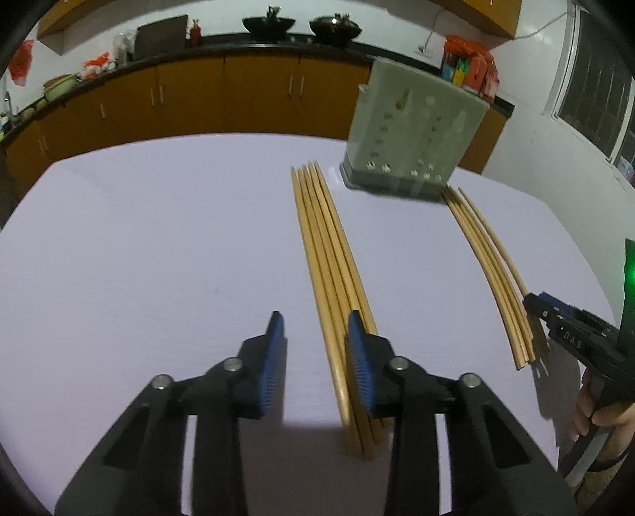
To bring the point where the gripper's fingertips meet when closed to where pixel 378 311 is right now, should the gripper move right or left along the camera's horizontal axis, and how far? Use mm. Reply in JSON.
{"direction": "right", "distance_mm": 44}

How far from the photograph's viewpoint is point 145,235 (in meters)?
0.17

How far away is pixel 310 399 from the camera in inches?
4.70

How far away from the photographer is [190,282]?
15.5cm

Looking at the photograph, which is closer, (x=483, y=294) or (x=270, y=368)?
(x=270, y=368)

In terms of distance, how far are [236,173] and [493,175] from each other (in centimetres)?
202.8

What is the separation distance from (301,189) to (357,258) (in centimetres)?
9.6

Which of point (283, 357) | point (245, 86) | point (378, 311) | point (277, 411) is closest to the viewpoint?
point (277, 411)

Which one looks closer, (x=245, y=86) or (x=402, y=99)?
(x=402, y=99)

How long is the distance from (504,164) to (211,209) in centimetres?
203.4

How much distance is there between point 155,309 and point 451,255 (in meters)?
0.26

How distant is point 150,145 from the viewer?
0.908 ft

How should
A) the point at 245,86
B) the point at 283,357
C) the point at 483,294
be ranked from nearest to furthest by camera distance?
the point at 283,357 → the point at 483,294 → the point at 245,86

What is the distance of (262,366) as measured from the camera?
0.08 meters

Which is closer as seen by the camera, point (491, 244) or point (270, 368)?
point (270, 368)

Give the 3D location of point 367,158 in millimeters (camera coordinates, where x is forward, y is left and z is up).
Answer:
(233, -53, 105)

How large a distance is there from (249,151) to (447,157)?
24.2 centimetres

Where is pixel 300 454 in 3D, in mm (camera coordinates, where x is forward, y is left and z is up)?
(97, 9, -102)

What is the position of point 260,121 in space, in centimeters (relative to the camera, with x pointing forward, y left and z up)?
(116.5, 30.9, 76.3)

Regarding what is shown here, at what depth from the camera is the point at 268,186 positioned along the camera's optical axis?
238 millimetres

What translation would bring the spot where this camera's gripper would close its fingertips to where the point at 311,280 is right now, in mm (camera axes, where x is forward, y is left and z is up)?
(42, 3, 20)

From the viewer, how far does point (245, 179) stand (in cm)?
24.2

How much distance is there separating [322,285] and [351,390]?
74mm

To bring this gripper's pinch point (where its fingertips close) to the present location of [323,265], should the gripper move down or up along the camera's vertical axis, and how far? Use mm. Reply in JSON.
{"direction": "up", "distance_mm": 30}

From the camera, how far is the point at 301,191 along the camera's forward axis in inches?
9.28

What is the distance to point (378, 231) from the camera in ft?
0.72

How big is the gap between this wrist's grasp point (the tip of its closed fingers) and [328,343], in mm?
21
